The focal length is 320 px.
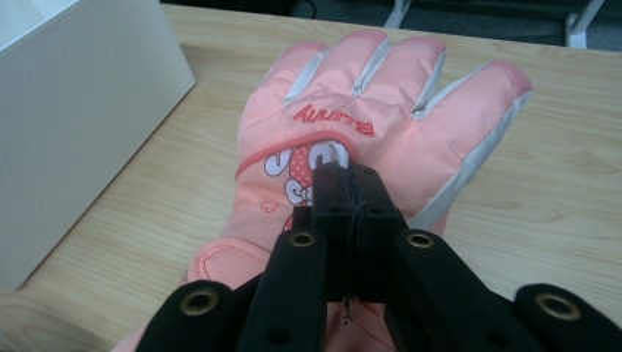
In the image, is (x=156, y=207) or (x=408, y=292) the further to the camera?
(x=156, y=207)

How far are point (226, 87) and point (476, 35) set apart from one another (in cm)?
139.2

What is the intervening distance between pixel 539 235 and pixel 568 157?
0.310 ft

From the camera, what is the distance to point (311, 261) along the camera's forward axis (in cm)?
6.5

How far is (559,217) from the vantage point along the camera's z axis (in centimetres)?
25.9

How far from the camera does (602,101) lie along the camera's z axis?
1.076ft

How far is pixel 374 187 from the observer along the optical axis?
8.9 centimetres

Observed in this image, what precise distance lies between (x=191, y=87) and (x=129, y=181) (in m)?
0.145

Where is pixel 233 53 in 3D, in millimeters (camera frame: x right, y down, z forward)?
(-106, -170, 443)

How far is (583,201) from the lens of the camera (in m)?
0.265

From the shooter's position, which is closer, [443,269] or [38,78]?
[443,269]

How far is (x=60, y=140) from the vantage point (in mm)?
266

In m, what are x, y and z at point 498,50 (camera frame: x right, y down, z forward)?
(0.233, -0.156, 0.394)

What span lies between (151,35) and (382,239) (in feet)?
1.128

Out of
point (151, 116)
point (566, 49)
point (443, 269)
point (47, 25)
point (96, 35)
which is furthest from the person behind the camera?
point (566, 49)

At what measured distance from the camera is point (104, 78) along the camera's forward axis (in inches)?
11.38

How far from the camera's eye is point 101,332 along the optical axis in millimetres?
240
